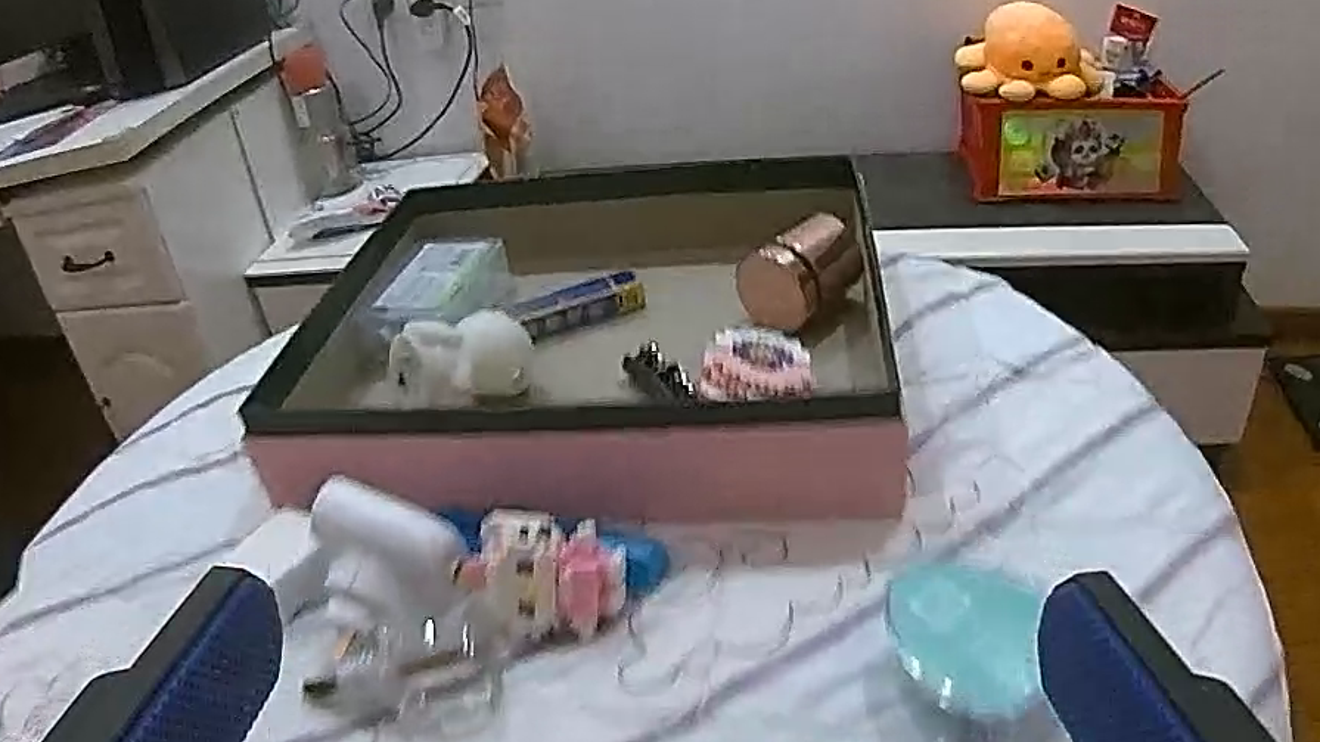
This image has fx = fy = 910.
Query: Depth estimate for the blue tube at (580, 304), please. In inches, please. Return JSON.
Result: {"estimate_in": 19.4}
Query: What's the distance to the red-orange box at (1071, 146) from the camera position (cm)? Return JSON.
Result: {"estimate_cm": 119.8}
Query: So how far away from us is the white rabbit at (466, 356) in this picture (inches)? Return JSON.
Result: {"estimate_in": 16.3}
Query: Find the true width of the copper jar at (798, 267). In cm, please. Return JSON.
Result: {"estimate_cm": 7.1}
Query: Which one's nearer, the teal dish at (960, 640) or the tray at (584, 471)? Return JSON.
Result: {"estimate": "teal dish"}
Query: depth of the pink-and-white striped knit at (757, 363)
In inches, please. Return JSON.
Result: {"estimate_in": 15.8}
